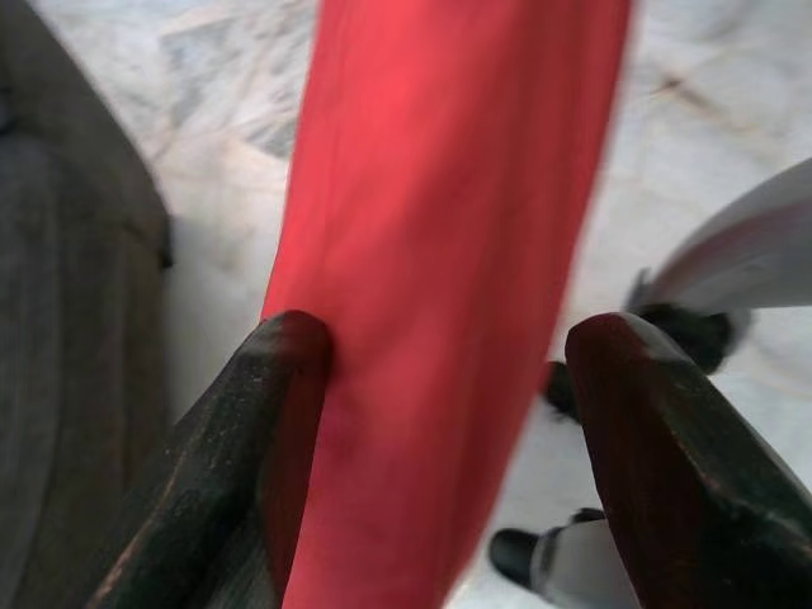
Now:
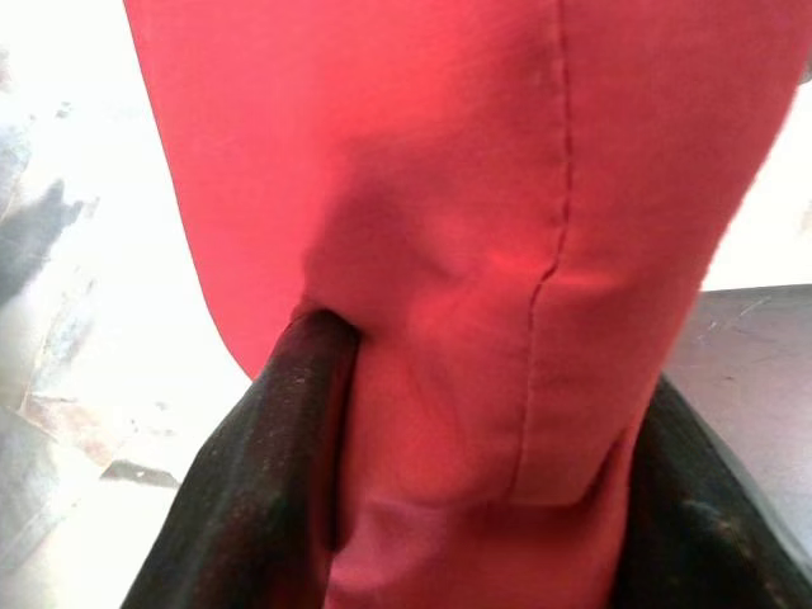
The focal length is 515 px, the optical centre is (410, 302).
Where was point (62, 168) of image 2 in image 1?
hidden
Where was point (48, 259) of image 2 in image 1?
hidden
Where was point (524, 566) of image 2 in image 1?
out of view
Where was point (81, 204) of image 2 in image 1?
hidden
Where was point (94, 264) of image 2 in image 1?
hidden
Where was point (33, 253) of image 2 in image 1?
hidden
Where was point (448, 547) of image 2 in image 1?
out of view
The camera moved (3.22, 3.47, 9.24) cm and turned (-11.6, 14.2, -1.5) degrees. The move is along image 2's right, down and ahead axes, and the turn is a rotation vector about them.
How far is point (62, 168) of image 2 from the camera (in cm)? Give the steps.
In image 1: hidden, so can't triangulate
Depth by eye ≈ 72.0 cm
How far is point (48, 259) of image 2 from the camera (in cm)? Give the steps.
In image 1: hidden, so can't triangulate
Depth by eye ≈ 68.8 cm
